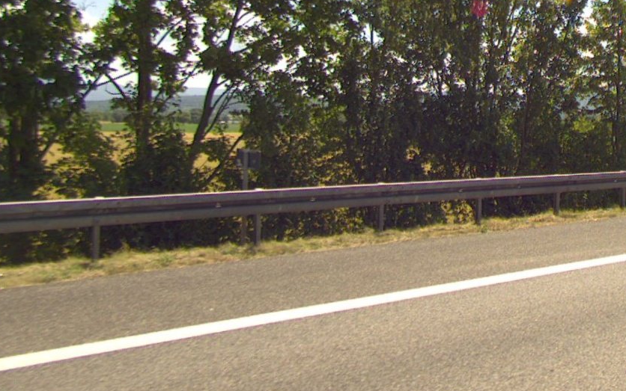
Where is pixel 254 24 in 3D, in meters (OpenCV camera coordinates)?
(-1.07, -3.10, 14.27)

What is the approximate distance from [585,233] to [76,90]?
8.64m

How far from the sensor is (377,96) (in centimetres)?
1461

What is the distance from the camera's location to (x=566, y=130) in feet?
63.3

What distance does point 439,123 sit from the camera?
51.2 ft

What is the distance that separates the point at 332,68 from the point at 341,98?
61 cm

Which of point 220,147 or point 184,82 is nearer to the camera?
point 184,82

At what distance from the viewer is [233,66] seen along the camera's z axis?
14666mm

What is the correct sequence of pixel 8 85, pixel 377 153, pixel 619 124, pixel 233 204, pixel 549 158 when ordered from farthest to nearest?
pixel 619 124 → pixel 549 158 → pixel 377 153 → pixel 8 85 → pixel 233 204

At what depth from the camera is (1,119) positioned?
12241mm

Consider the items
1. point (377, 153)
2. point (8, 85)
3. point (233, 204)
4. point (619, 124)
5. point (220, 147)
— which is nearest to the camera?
point (233, 204)

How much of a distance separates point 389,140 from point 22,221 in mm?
7501

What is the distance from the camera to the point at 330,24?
1764 centimetres

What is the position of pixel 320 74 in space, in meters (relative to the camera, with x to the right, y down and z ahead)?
(0.22, -2.73, 17.60)

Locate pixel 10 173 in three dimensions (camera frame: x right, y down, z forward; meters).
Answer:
(-4.18, -0.34, 11.58)

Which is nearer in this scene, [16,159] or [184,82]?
[16,159]

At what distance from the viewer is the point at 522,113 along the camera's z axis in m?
17.9

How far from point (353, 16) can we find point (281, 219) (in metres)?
4.40

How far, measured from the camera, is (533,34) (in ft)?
60.4

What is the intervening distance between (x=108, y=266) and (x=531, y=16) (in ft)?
47.8

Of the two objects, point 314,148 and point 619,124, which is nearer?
point 314,148

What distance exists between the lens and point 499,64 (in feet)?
55.3

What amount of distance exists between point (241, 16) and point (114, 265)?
820cm
